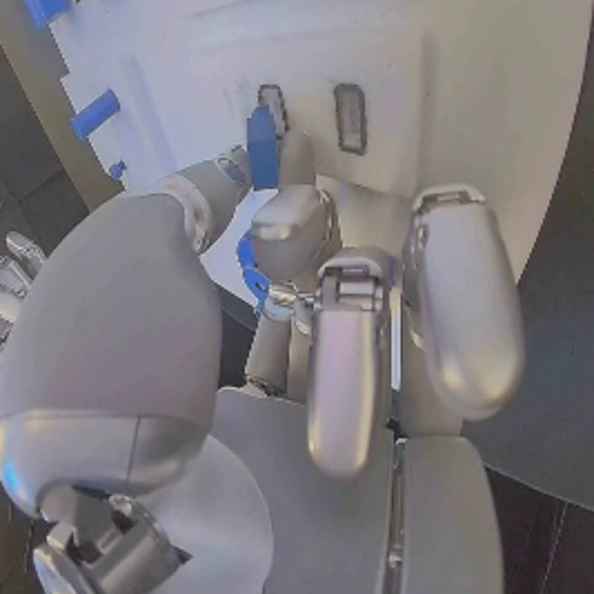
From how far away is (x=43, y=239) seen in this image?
0.91m

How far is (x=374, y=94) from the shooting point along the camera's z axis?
0.09 metres

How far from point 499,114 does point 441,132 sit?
22 millimetres

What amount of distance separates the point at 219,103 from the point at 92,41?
0.14 m

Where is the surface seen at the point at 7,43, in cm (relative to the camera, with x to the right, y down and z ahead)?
(-49.8, -33.8, 27.5)

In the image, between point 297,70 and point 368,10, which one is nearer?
point 368,10

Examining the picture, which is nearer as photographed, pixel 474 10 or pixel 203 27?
pixel 474 10

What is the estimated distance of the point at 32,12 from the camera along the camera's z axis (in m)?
0.12

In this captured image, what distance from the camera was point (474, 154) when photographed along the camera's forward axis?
96 millimetres

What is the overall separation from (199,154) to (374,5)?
145mm

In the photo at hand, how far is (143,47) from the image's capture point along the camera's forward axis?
0.460ft

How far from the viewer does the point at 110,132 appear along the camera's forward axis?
0.705ft

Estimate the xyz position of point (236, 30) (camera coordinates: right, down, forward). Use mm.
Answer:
(-23, -92, 105)

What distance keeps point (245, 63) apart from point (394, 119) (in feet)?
0.22

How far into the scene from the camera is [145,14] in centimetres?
12.1

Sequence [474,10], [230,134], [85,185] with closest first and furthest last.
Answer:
[474,10], [230,134], [85,185]

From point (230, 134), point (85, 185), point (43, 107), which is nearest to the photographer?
point (230, 134)

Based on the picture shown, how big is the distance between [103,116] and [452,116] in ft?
0.72

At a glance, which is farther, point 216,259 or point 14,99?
point 14,99

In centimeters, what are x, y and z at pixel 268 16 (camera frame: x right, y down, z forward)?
(-0.8, -8.8, 9.6)

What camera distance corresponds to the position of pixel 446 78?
0.275ft

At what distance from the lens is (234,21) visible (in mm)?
104

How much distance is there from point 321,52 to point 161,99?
5.09 inches
